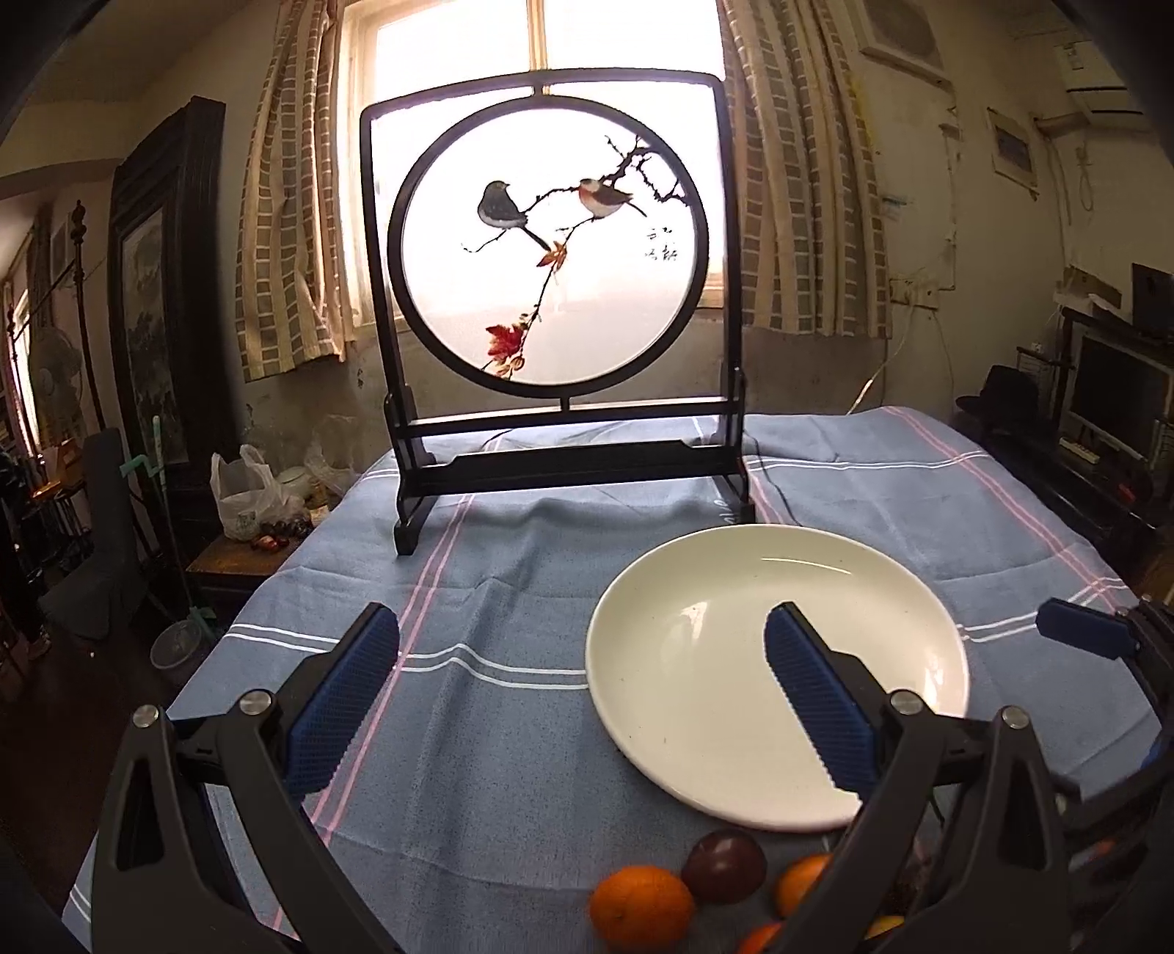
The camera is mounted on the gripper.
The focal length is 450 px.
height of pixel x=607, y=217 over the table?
Its height is 28.6 cm.

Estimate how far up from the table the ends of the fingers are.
I'd estimate 14.8 cm.

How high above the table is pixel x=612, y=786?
Its height is 0.0 cm.

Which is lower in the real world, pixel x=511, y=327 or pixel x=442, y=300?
Pixel x=511, y=327 is lower.

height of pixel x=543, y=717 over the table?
Its height is 0.0 cm.

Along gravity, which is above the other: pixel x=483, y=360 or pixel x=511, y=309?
Pixel x=511, y=309 is higher.

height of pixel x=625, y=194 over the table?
It's 30.9 cm up.

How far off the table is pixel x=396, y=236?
Its height is 29.2 cm.

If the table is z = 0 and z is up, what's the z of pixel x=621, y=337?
Its height is 16.9 cm.

